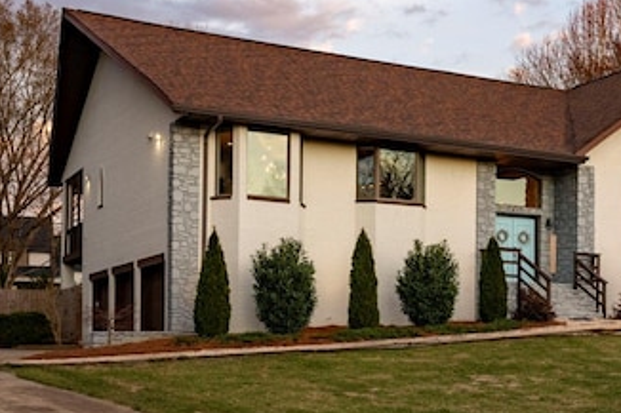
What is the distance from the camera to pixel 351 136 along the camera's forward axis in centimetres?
2470

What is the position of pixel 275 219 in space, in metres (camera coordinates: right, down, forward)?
(-0.78, 0.30, 23.97)

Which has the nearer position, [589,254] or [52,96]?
[589,254]

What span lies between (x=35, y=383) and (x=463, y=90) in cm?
1647

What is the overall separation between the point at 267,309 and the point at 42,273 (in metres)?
36.8

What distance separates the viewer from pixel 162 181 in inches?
957

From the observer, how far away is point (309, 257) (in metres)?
24.6

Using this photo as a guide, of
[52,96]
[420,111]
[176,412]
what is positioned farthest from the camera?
[52,96]

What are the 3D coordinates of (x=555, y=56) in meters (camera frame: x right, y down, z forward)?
(11.22, -6.92, 48.09)

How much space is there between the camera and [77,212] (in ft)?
110

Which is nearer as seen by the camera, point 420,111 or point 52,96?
point 420,111

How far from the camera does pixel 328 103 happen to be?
83.5 feet

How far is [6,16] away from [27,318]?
44.4 ft

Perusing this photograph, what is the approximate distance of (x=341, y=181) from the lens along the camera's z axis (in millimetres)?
25188

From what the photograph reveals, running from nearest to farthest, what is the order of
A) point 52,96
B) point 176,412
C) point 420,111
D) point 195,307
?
point 176,412 < point 195,307 < point 420,111 < point 52,96

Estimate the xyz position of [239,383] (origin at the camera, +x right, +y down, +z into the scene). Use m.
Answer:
(-1.10, 2.76, 16.68)

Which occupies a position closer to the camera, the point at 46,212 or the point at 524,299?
the point at 524,299

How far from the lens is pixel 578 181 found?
91.4ft

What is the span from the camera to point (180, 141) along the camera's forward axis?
933 inches

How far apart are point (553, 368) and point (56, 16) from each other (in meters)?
25.6

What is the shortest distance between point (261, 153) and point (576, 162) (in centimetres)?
884

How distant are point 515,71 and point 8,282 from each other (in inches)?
962

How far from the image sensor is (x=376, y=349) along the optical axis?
21.7m
